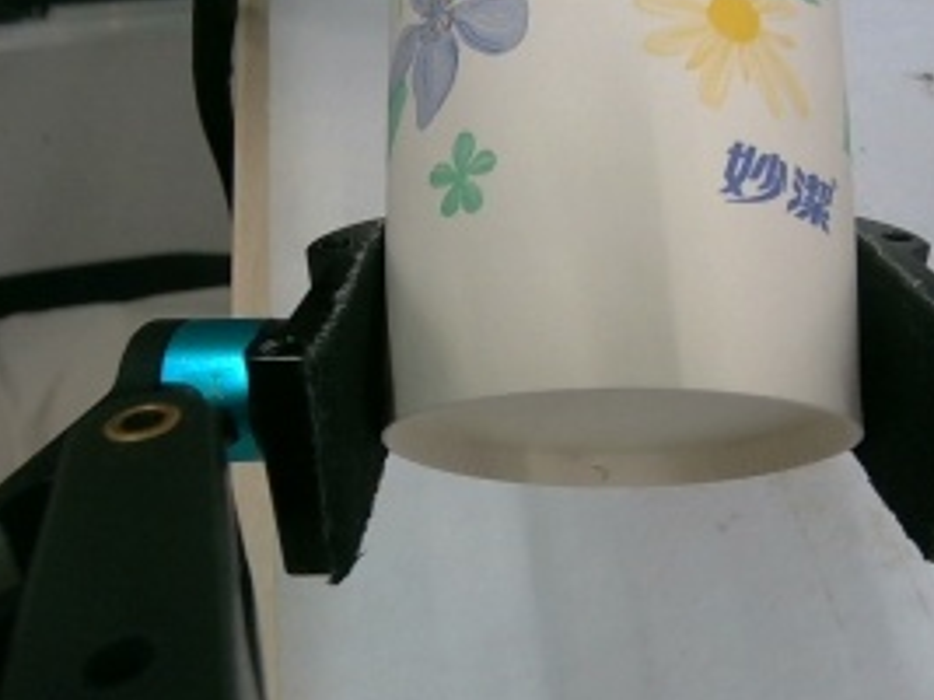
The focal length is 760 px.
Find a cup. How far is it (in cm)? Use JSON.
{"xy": [617, 264], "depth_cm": 7.6}
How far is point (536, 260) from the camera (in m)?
0.078
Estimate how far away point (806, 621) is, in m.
0.195
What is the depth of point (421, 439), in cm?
9.6
